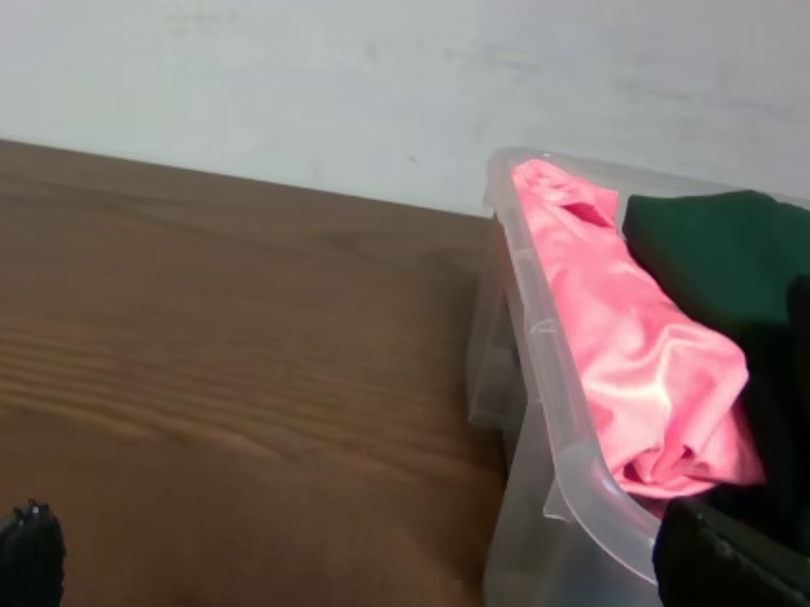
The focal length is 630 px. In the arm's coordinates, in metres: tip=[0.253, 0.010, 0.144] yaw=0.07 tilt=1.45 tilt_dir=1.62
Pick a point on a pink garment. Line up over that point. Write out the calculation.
Pink garment: at (630, 350)
Where the gripper would land: below the picture
Offset right in the picture ≈ 0.116 m
Offset up in the picture ≈ 0.129 m
Picture right, in the arm's axes = (cos(yaw), sin(yaw)) = (cos(0.07), sin(0.07)) = (0.998, 0.070)
Picture up, in the arm's axes = (-sin(yaw), cos(yaw)) = (-0.070, 0.998)
Move = offset right · picture right + offset up · picture up = 0.116 · (0.998, 0.070) + 0.129 · (-0.070, 0.998) = (0.107, 0.137) m
Target = tip + move = (0.253, 0.010) + (0.107, 0.137) = (0.360, 0.147) m
Distance to move = √(0.107² + 0.137²) = 0.174 m
Lined up before moving (within 0.02 m)? 0.174 ≥ 0.02, so no
